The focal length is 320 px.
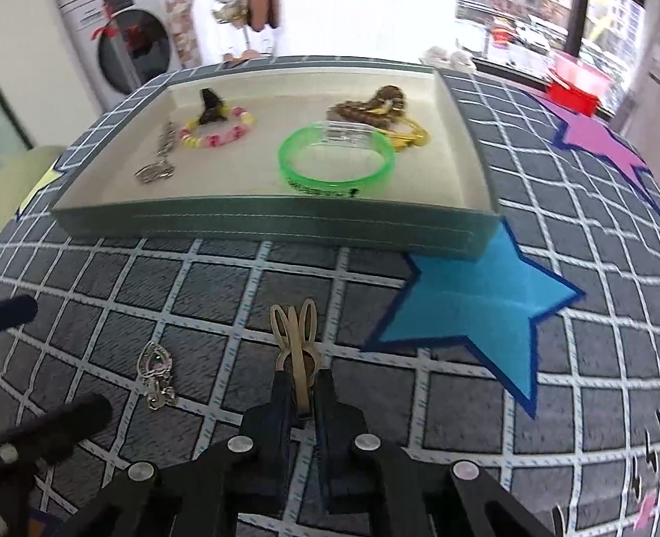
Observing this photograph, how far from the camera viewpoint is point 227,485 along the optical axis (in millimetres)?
55

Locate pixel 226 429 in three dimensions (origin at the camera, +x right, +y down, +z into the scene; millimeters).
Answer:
(-42, 66, 117)

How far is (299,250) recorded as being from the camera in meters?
0.17

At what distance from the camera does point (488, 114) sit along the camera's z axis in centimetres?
26.9

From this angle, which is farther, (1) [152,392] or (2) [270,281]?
(2) [270,281]

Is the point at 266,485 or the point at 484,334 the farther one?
the point at 484,334

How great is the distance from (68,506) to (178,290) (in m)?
0.14

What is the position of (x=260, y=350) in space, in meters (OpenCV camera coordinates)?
(-0.031, 0.036, 0.138)

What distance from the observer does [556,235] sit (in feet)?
0.57

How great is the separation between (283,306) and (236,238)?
0.172 feet

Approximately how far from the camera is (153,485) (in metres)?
0.05

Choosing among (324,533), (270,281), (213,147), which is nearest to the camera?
(324,533)

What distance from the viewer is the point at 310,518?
0.312 ft

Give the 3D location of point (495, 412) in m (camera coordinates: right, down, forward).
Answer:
(0.074, 0.060, 0.117)

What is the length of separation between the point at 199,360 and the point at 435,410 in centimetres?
10.7

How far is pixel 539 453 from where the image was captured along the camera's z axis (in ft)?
0.34

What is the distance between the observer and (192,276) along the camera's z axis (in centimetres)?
16.4

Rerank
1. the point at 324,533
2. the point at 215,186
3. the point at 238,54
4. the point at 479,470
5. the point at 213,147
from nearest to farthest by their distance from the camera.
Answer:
the point at 479,470
the point at 324,533
the point at 215,186
the point at 213,147
the point at 238,54

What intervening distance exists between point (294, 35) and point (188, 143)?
5.709 ft

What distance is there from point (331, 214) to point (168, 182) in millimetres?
140

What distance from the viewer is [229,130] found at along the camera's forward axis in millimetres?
248

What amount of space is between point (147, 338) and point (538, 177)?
0.951 feet

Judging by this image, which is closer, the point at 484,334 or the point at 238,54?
the point at 484,334
